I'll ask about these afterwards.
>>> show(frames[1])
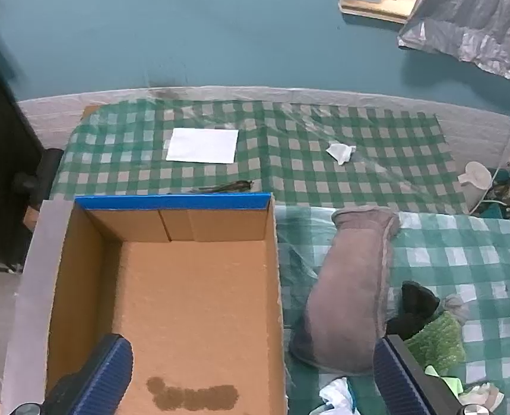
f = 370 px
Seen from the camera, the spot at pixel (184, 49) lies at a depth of 93.8 cm.
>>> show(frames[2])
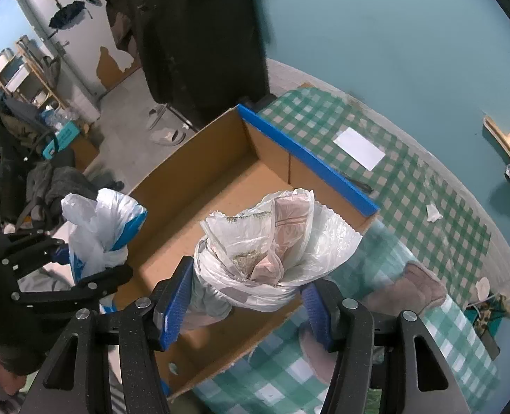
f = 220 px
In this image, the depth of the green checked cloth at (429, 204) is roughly 60.7 cm.
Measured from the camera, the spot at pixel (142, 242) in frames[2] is 32.1 cm away.
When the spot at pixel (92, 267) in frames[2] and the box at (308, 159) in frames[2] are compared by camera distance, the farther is the box at (308, 159) in frames[2].
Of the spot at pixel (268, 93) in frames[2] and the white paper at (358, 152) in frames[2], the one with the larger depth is the spot at pixel (268, 93) in frames[2].
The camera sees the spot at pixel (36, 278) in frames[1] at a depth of 43.7 cm.
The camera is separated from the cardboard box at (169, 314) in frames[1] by 42.6 cm.
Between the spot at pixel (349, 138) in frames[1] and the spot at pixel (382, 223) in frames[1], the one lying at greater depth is the spot at pixel (349, 138) in frames[1].
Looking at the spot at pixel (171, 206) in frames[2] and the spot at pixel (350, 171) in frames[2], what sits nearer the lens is the spot at pixel (171, 206) in frames[2].
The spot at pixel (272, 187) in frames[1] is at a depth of 91.5 cm.
